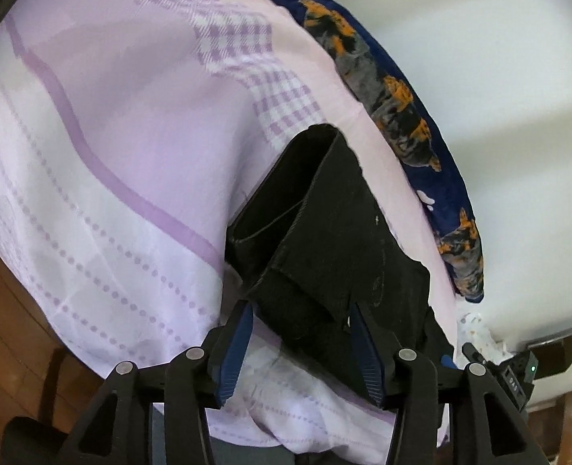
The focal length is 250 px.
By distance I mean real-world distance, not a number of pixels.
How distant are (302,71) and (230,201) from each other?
24.8 centimetres

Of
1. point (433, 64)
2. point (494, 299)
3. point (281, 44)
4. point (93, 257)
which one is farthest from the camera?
point (494, 299)

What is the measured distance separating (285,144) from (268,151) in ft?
0.089

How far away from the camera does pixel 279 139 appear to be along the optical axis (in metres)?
0.206

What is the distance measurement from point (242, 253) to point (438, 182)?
0.525 metres

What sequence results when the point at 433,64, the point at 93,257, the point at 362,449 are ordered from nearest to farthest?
the point at 93,257 → the point at 362,449 → the point at 433,64

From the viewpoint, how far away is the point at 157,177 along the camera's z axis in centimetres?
11.2

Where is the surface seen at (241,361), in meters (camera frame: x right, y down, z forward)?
(-0.019, 0.052, 0.090)

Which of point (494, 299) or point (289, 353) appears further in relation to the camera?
point (494, 299)

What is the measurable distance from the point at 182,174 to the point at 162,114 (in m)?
0.046

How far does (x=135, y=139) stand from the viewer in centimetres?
11.0

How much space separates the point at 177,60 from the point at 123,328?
0.576ft

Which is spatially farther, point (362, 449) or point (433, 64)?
point (433, 64)

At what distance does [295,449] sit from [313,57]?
0.482 metres

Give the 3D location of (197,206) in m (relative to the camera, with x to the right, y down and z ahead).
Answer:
(-0.044, -0.013, 0.115)

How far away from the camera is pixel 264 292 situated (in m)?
0.119

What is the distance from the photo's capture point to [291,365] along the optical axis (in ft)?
0.473

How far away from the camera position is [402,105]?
40.4cm

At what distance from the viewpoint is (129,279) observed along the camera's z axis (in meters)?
0.095

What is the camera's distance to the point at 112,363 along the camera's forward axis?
0.078 metres

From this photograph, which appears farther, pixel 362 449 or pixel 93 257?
pixel 362 449

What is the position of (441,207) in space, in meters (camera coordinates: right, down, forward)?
(0.380, -0.064, 0.518)

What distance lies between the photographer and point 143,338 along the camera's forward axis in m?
0.091
